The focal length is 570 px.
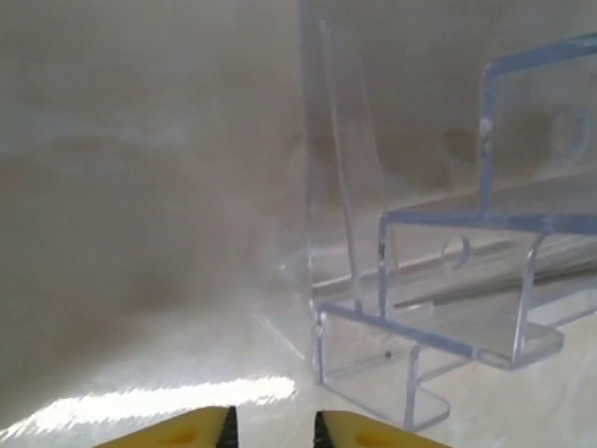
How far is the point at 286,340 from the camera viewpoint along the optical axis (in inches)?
4.92

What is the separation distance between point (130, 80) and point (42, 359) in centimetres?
5.1

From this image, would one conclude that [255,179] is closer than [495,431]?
Yes

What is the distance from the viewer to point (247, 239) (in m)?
0.114

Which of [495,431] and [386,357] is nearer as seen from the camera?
[386,357]

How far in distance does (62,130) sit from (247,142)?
0.112 feet

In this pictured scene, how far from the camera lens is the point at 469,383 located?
161 mm

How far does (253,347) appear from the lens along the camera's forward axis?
0.121 meters

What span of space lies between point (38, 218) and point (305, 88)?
56mm

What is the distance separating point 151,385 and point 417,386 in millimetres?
73

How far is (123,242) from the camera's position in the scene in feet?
0.332

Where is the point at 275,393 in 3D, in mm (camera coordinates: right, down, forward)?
(-5, 38, 126)

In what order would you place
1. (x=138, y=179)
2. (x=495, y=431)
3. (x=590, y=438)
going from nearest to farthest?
(x=138, y=179) → (x=495, y=431) → (x=590, y=438)

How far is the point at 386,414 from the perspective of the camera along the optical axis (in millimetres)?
147

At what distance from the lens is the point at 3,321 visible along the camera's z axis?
0.093 m

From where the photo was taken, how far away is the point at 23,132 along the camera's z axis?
0.089m

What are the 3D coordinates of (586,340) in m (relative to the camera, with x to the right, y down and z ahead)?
(0.094, 0.038, 0.188)

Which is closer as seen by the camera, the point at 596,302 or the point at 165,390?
the point at 165,390

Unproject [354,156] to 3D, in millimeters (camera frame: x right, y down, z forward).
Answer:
(12, -15, 124)

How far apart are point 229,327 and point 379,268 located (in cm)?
3.8

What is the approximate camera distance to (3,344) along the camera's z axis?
9.4cm

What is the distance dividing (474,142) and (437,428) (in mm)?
79

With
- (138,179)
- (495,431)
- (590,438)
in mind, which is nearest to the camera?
(138,179)
